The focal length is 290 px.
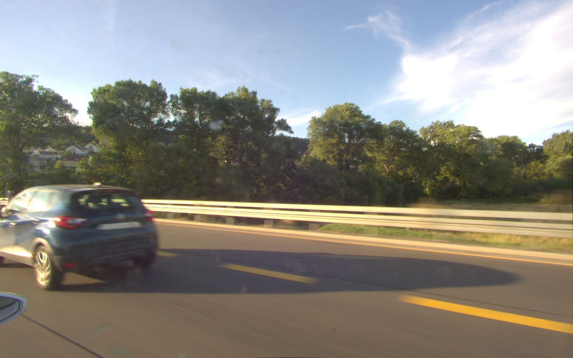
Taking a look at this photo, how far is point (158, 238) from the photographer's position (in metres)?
4.90

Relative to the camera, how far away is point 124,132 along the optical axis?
191ft

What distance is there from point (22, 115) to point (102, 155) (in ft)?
48.4

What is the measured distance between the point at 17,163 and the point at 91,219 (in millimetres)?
73619

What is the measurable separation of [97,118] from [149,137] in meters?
9.99

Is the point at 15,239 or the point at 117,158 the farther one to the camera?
the point at 117,158

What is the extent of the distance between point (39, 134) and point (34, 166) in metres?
9.19

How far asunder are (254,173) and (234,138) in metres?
9.12

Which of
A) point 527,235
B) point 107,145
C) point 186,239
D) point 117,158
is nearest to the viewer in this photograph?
point 527,235

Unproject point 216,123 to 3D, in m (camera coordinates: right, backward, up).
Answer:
(-15.30, -64.12, 12.75)

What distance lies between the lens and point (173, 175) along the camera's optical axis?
5696cm

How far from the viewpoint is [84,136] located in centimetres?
6036

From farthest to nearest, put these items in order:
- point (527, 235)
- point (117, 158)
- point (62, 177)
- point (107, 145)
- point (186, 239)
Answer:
point (107, 145) → point (117, 158) → point (62, 177) → point (186, 239) → point (527, 235)

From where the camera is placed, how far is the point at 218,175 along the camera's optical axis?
62.4m

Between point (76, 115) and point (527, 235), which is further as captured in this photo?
point (76, 115)

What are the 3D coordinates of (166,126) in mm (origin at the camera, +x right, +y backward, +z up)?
(-26278, -64274, 12163)

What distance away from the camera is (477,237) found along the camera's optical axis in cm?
898

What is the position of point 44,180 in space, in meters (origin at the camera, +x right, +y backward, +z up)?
(-45.61, -55.17, 0.66)

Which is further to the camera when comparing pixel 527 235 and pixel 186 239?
pixel 186 239

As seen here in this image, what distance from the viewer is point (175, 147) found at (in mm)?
56589

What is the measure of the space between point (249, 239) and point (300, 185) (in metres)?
60.4

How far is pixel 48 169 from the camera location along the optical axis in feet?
185

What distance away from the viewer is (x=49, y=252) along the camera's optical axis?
4318 mm
